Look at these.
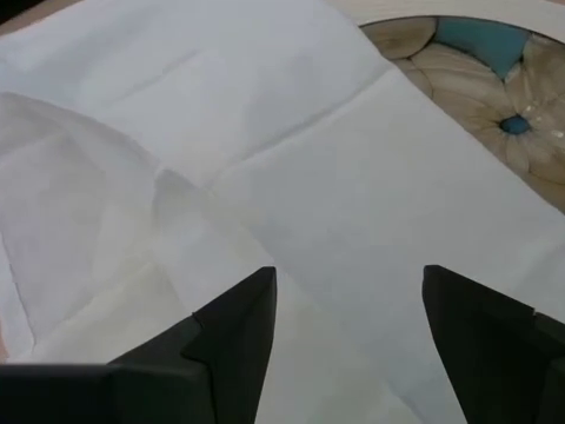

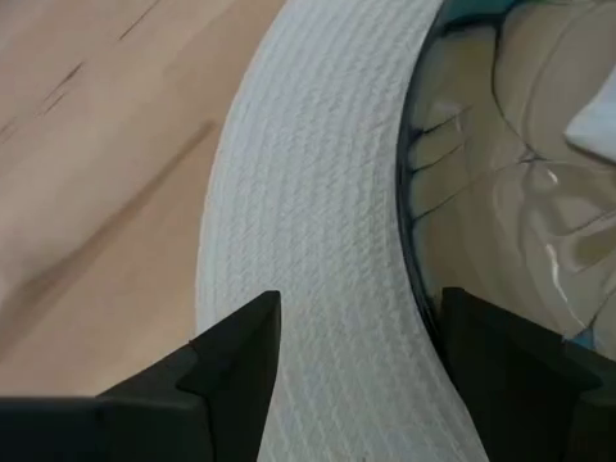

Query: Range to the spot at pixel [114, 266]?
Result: approximately 16.3 cm
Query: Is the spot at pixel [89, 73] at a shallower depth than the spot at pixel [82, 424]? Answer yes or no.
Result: no
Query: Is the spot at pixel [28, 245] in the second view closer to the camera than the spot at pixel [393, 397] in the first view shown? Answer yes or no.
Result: no
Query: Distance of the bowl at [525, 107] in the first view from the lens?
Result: approximately 20.1 cm
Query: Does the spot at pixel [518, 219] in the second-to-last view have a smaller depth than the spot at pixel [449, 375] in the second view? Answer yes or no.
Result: no
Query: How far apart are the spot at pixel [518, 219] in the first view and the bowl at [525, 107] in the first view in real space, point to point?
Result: approximately 7.2 cm
